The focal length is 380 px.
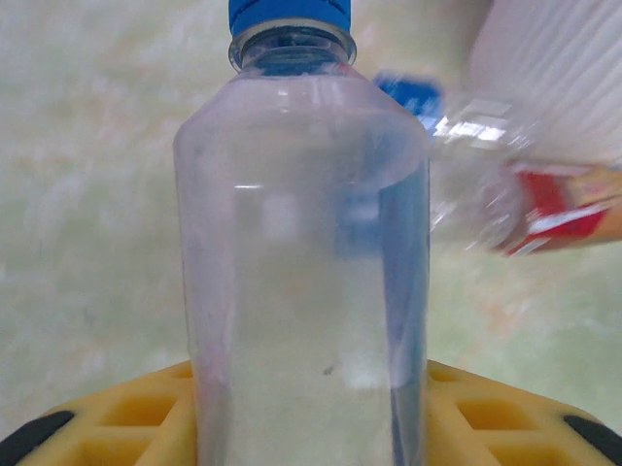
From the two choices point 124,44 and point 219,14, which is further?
point 219,14

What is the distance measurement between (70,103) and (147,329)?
0.20 metres

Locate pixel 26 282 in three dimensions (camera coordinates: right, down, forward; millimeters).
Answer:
(-185, 32, 246)

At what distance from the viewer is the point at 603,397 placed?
0.816ft

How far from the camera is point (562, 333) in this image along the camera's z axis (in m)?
0.27

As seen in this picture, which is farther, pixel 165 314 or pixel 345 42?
pixel 165 314

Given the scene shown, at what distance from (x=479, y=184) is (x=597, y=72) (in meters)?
0.10

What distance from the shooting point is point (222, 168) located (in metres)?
0.07

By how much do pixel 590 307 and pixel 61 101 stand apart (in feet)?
1.44

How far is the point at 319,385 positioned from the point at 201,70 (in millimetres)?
335

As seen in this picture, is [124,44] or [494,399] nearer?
[494,399]

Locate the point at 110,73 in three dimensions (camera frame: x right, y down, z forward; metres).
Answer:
(-0.173, -0.137, 0.326)

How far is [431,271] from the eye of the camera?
27.5 cm

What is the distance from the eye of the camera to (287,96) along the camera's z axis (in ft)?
0.24

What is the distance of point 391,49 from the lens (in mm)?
372

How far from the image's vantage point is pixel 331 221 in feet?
0.23

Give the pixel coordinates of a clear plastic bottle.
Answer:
(301,243)

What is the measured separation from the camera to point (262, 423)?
0.06 m
